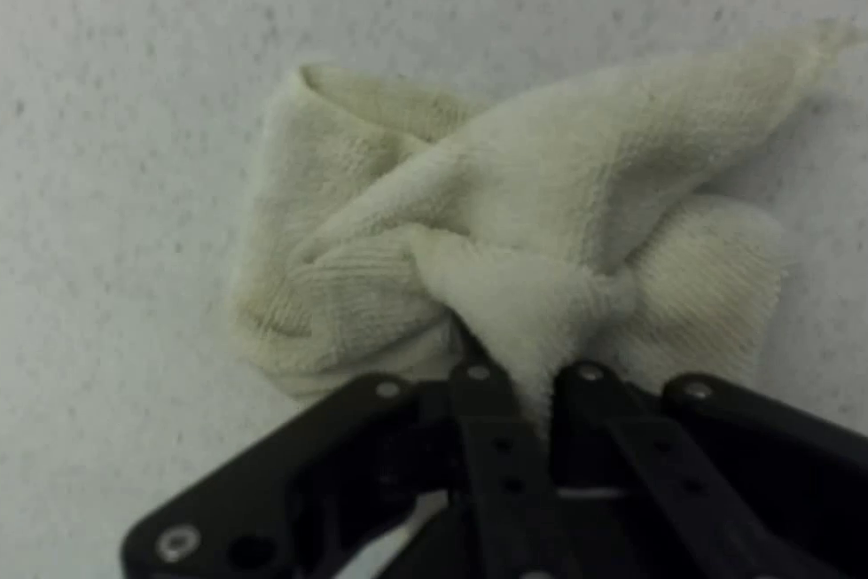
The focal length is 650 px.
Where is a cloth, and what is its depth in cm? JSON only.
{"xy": [528, 180], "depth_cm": 13.8}
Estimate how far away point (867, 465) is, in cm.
9.8
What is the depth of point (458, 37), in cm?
16.1
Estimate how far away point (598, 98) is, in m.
0.134
